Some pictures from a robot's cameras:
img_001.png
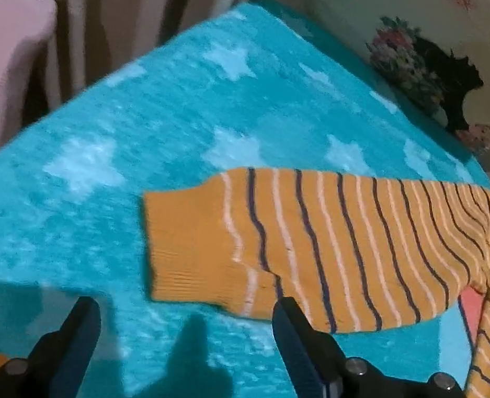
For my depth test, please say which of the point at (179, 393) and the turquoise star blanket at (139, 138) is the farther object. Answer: The turquoise star blanket at (139, 138).
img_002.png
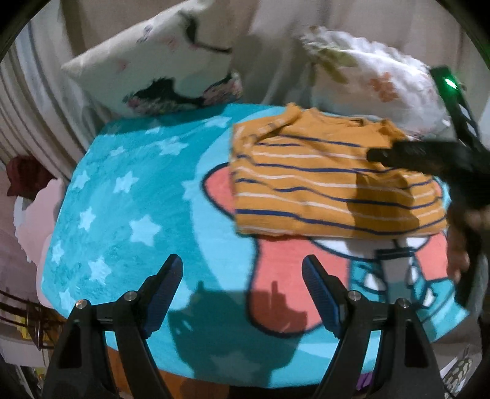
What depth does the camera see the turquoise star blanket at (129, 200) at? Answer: 28.1 centimeters.
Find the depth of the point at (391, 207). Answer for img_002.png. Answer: 20.3 centimeters.
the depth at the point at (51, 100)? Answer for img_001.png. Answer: 87.2 centimeters.
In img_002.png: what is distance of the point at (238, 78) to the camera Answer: 34.8 centimeters.
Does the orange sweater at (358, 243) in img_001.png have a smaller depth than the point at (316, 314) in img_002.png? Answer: No.
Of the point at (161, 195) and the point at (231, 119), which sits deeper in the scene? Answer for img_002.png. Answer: The point at (231, 119).
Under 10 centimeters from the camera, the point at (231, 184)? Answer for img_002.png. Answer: No.
